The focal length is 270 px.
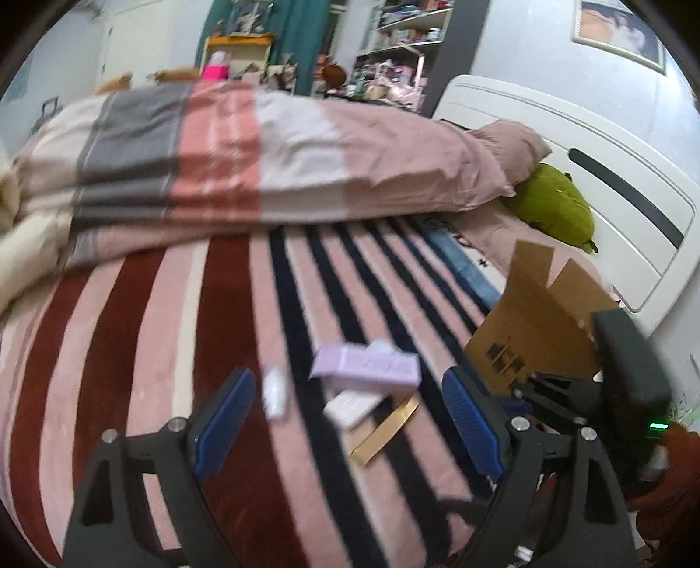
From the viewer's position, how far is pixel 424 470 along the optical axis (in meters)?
0.220

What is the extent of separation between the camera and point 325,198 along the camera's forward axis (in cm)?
47.0

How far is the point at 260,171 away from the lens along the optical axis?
1.366 ft

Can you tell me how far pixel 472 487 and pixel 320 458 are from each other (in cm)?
16.5

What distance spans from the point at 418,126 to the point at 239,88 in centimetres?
43.7

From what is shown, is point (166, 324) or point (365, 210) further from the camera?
point (365, 210)

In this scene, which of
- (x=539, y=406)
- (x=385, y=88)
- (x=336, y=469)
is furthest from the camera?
(x=385, y=88)

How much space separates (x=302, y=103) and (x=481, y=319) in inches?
23.49

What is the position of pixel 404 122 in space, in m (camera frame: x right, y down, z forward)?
(0.135, -0.422, 0.543)

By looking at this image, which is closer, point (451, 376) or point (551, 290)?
point (451, 376)

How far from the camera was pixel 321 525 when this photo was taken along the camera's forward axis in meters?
0.162

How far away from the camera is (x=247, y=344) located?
0.286 meters

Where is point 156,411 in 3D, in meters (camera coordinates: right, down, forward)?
(-0.186, 0.112, 0.193)

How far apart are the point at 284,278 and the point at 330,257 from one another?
0.104 metres

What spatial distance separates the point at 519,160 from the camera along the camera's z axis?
1.814ft

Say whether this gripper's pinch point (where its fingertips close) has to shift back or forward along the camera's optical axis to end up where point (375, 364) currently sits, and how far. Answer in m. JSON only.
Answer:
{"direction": "forward", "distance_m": 0.130}

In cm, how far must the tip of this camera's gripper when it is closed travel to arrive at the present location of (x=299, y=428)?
14.4

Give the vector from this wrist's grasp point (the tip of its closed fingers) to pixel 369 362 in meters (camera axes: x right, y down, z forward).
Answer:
(0.022, 0.032, 0.131)

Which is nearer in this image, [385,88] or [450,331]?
[450,331]

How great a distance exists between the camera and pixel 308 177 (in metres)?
0.440

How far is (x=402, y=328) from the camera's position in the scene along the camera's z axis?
0.364m

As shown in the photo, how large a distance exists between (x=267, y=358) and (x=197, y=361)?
8.0 cm

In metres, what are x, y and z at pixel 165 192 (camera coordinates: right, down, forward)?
(-0.292, -0.166, 0.331)

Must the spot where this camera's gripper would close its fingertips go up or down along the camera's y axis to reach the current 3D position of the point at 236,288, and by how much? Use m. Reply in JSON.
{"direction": "up", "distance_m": 0.045}

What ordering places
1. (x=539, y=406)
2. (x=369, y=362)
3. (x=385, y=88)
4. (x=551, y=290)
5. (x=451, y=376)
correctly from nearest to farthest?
(x=451, y=376) < (x=539, y=406) < (x=369, y=362) < (x=551, y=290) < (x=385, y=88)

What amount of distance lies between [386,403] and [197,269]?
1.052 feet

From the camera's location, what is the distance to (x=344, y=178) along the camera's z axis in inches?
18.16
